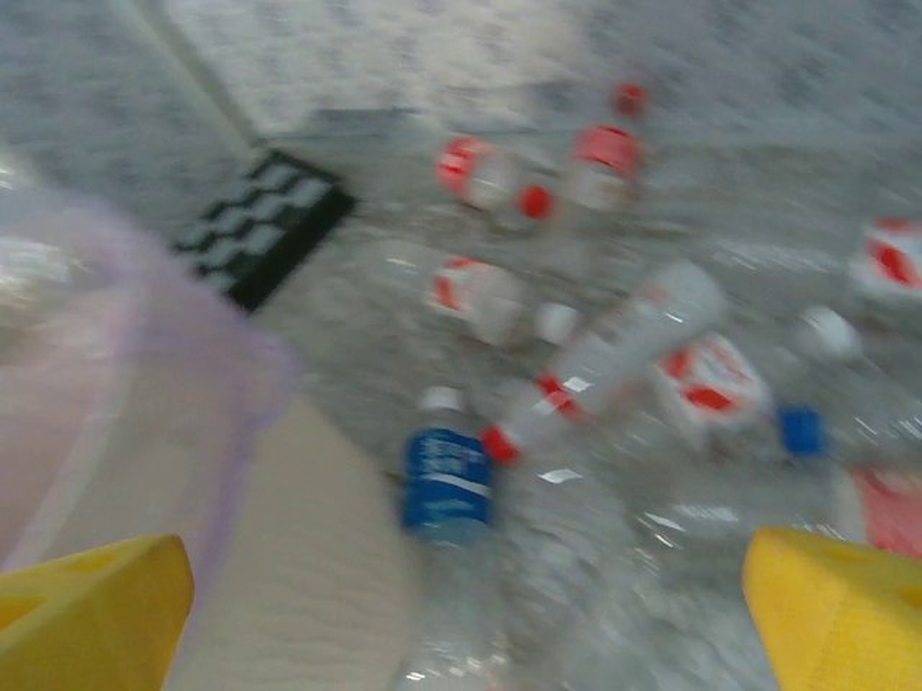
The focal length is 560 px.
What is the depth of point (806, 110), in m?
0.52
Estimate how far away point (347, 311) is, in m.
0.61
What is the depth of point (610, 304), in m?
0.49
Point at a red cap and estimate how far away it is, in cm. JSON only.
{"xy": [500, 449], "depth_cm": 42.7}
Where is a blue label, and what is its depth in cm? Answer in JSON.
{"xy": [447, 461], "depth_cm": 39.9}
